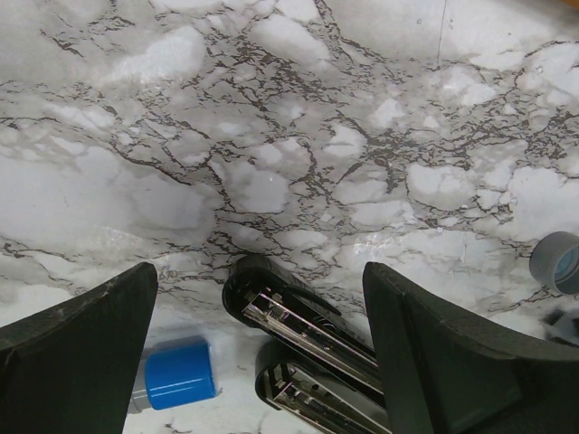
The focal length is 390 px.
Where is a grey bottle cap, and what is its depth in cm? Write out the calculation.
Location: (568, 258)
Opposite edges: (554, 289), (578, 236)
Apparent size = √((578 − 554)² + (289 − 236)²) = 58 px
True size ≈ 3.4 cm
Distance = focal length × true size ÷ apparent size = 390 × 3.4 ÷ 58 = 22.9 cm
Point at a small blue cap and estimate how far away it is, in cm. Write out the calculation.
Location: (179, 370)
Opposite edges: (146, 383), (211, 369)
Apparent size = √((211 − 146)² + (383 − 369)²) = 66 px
True size ≈ 3.1 cm
Distance = focal length × true size ÷ apparent size = 390 × 3.1 ÷ 66 = 18.3 cm
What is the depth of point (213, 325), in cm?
20.6
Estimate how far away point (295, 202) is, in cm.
19.2
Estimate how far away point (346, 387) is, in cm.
19.9
